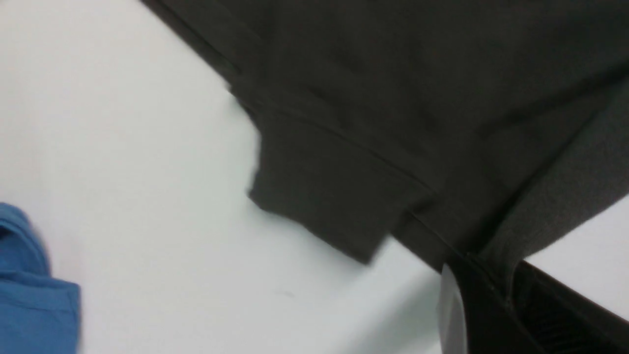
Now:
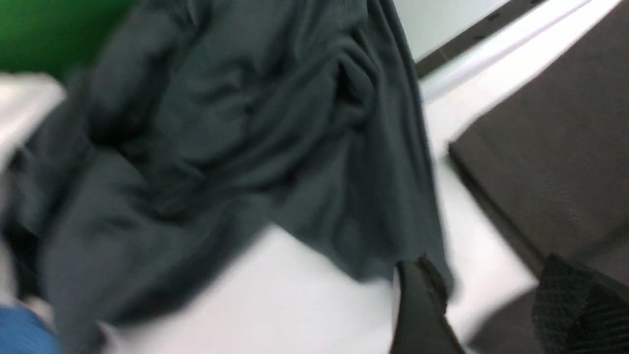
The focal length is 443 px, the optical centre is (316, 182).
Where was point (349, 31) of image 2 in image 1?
out of view
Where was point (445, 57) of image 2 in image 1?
out of view
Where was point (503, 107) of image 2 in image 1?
out of view
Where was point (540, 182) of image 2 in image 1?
out of view
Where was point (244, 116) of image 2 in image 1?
out of view
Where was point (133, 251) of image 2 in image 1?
out of view
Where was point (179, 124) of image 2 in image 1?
out of view
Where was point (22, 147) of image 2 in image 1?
out of view
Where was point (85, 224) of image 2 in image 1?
out of view
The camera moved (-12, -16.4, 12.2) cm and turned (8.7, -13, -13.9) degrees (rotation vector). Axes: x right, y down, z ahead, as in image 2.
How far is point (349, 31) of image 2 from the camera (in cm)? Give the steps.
Match in image 1: out of view, so can't triangulate
Depth by eye ≈ 19.6 cm
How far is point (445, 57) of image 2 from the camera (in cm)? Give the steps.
Match in image 1: out of view, so can't triangulate
Depth by eye ≈ 21.3 cm
